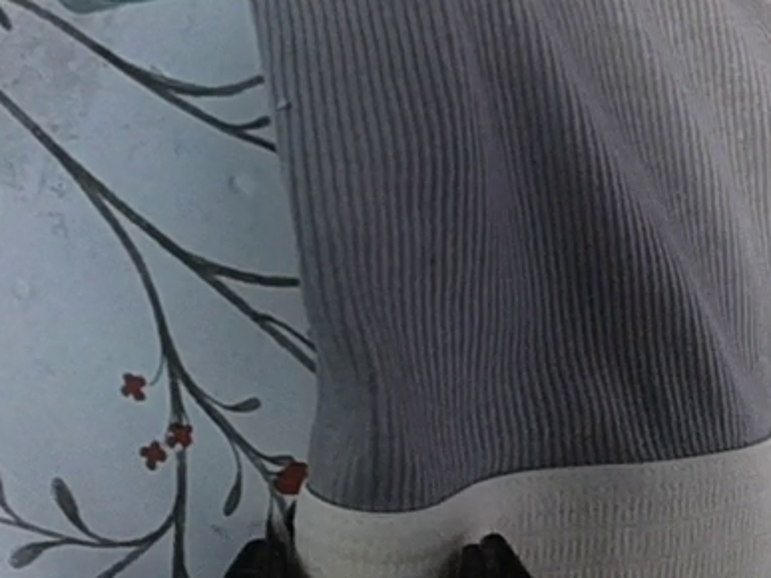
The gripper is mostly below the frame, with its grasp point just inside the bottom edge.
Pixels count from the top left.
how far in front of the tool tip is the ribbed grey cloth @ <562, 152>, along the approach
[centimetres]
Around 4.0 cm to go.
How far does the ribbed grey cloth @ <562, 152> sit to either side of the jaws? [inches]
My estimate is 1.2 in to the right.
